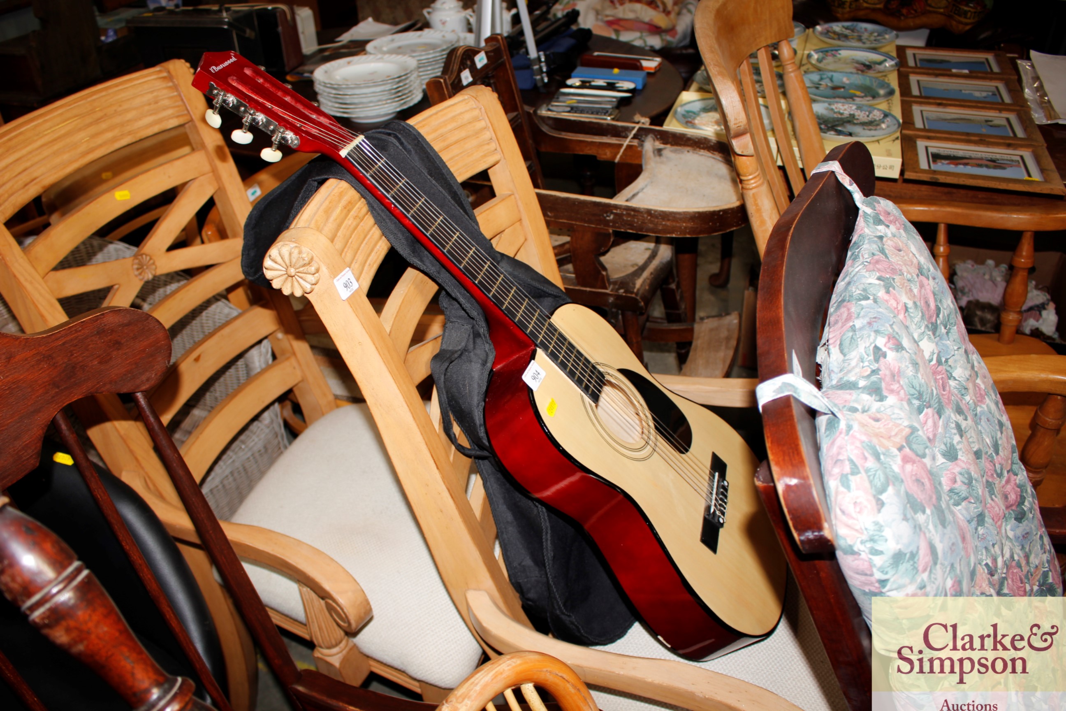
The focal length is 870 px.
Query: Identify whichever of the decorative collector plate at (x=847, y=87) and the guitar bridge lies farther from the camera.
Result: the decorative collector plate
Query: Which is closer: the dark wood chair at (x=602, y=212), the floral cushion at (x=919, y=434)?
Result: the floral cushion
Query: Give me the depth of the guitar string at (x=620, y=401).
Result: 106.4 cm
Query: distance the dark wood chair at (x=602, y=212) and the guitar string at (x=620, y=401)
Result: 53.8 cm
